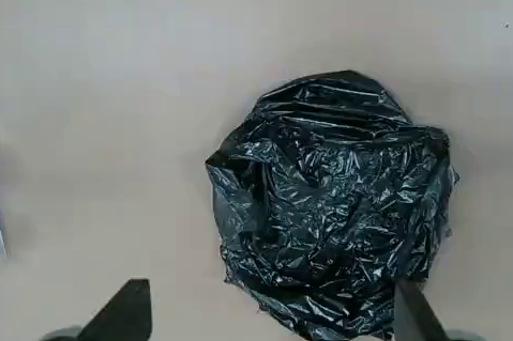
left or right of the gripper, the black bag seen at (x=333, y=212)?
Right.
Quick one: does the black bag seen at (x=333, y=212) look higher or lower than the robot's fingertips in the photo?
Higher.
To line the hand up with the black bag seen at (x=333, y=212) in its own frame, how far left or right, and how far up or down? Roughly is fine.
Right 5 cm, then down 9 cm.
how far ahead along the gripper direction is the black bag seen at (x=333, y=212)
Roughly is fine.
44 cm.
